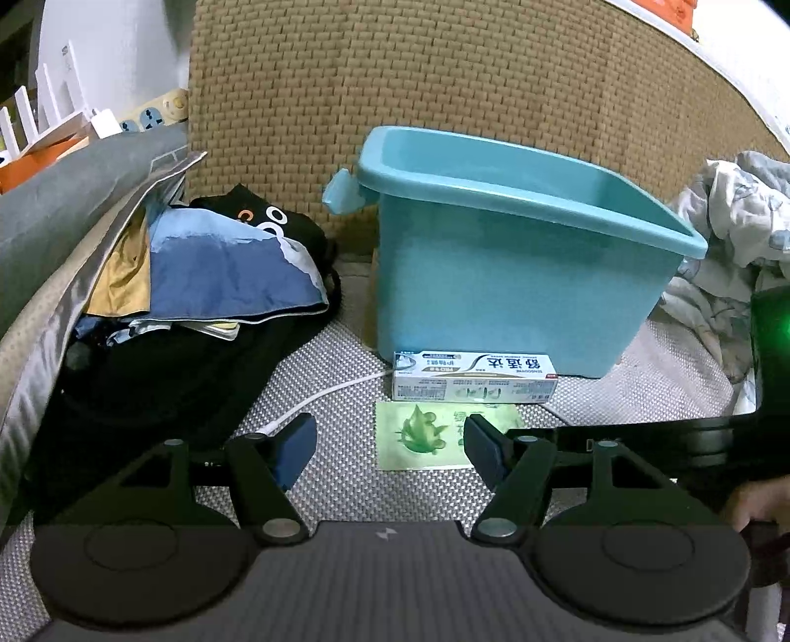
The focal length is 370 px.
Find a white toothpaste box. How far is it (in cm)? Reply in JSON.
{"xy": [429, 375], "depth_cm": 25.1}
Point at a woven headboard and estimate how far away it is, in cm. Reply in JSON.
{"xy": [292, 83], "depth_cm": 35.4}
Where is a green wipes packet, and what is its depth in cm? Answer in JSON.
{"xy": [415, 435], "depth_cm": 23.7}
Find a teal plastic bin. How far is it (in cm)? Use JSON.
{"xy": [508, 248], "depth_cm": 21.1}
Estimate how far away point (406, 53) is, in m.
0.339
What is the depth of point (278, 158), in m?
0.402
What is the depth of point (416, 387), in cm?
25.4
